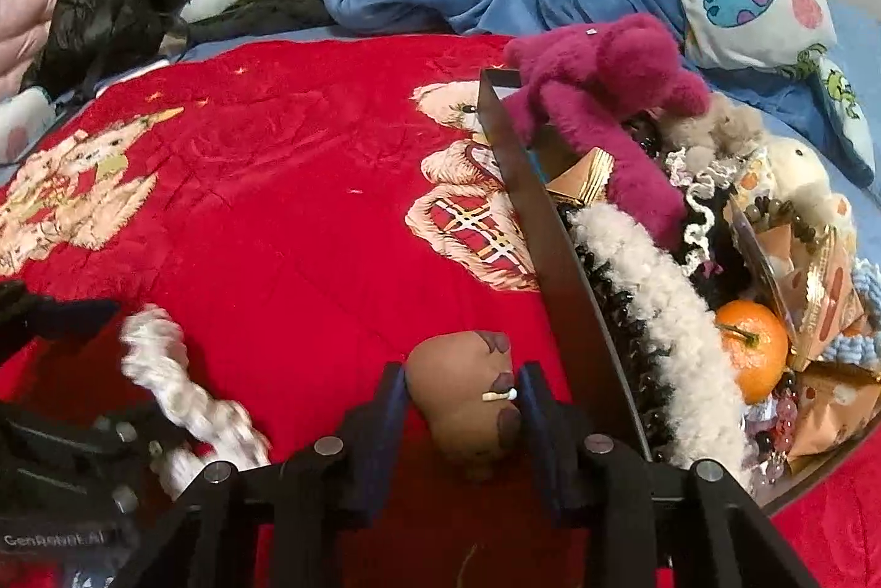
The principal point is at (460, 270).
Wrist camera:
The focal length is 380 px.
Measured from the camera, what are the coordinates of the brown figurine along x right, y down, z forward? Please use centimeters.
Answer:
0.0, 2.9, 10.6
